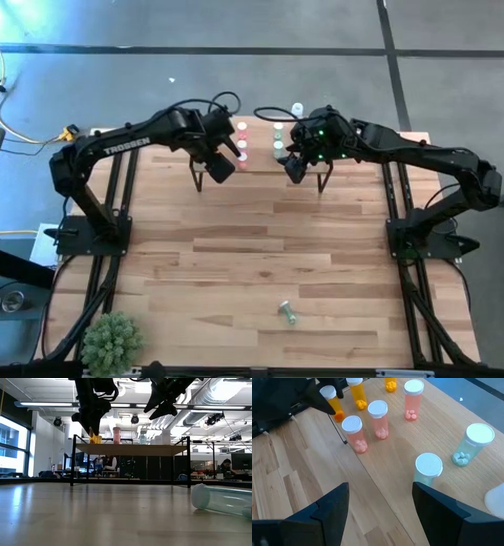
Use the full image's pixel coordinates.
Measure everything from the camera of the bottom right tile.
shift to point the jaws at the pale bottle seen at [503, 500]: right 14 centimetres / down 4 centimetres
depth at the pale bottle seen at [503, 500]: 16 centimetres
